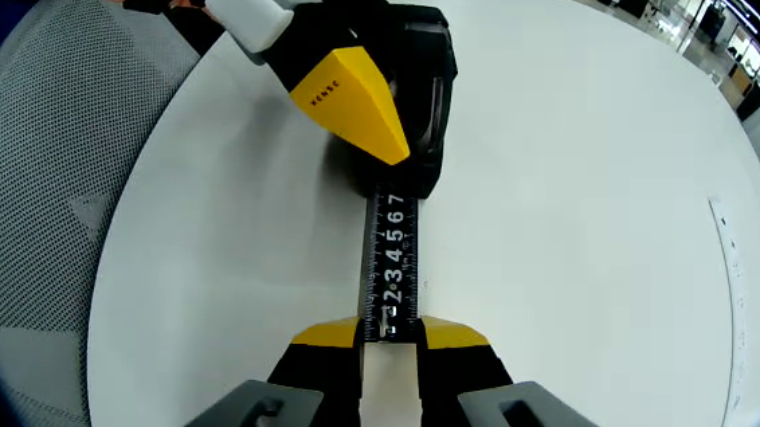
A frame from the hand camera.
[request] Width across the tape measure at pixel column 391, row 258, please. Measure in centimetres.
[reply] 2.3
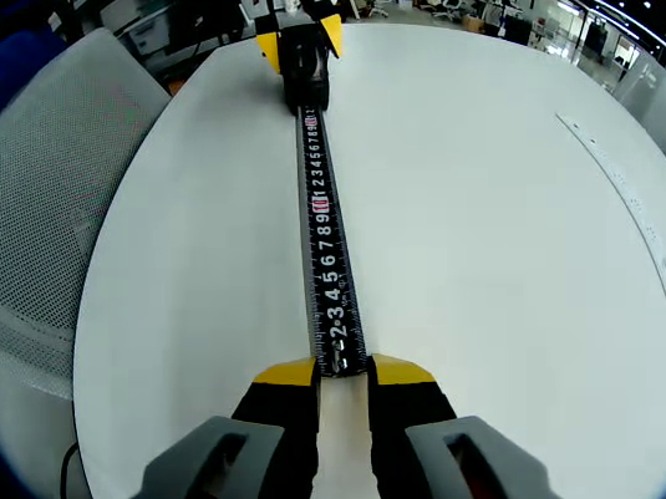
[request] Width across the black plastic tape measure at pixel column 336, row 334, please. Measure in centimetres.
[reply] 2.4
